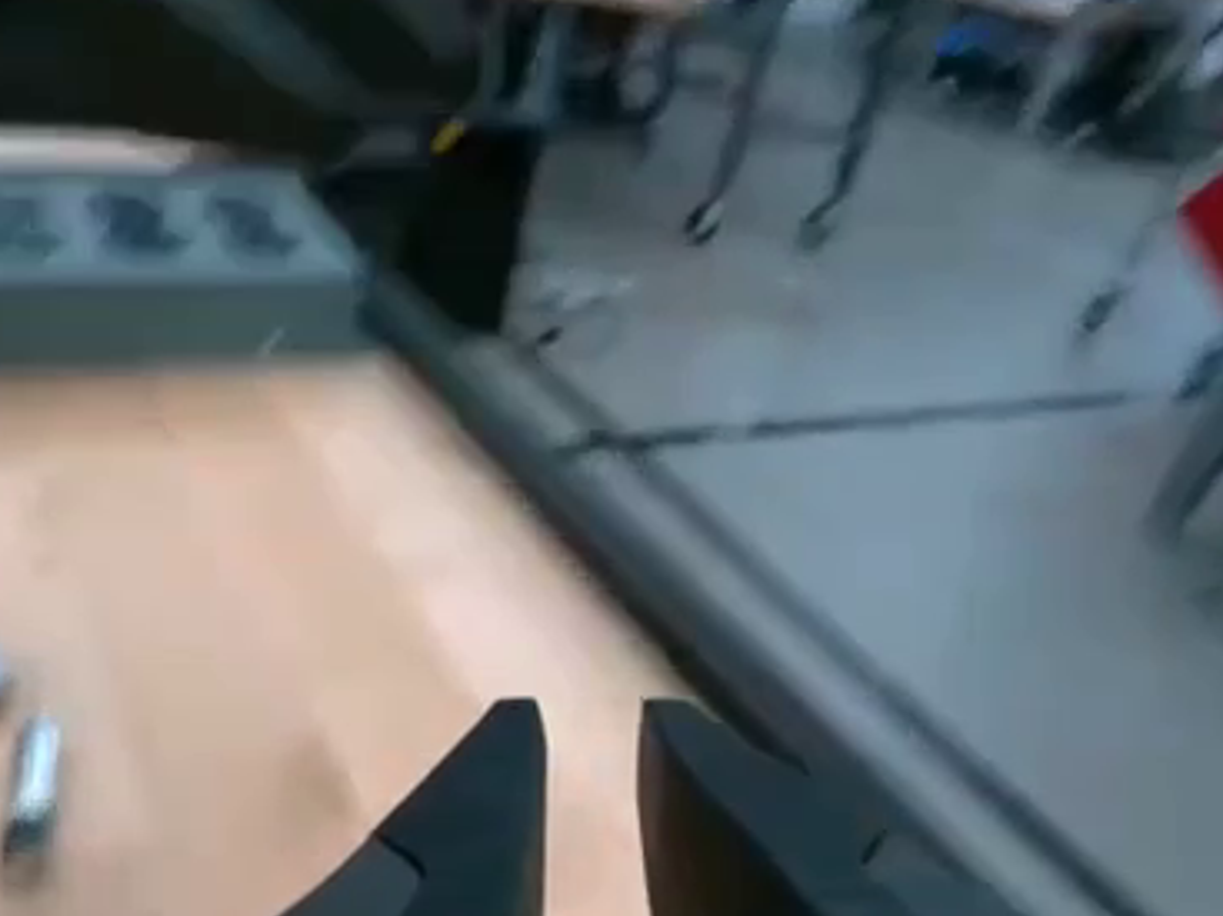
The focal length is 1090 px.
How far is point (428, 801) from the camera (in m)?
0.08
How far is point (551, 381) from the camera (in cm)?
249.6
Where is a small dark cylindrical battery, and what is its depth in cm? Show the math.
Location: (34, 767)
Opposite edges: (21, 882), (45, 717)
Size in the image = √((45 − 21)² + (882 − 717)²) = 167 px
True size ≈ 4.1 cm
Depth = focal length × true size ÷ size in the image = 1090 × 4.1 ÷ 167 = 26.8 cm
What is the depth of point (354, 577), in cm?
35.3
